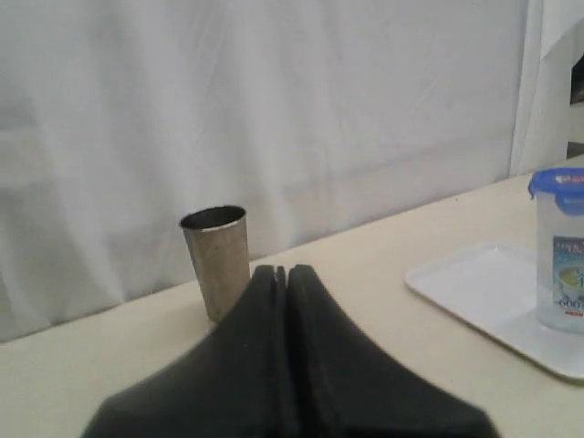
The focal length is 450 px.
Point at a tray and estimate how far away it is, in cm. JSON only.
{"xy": [484, 291], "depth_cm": 59.9}
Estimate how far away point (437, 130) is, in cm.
90.9
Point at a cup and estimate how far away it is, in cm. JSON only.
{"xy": [218, 260], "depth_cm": 56.5}
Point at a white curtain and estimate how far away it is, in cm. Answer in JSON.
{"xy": [274, 109], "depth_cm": 73.7}
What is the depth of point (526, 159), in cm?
103.9
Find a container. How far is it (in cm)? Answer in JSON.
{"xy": [563, 265], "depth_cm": 47.7}
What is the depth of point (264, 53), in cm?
70.6
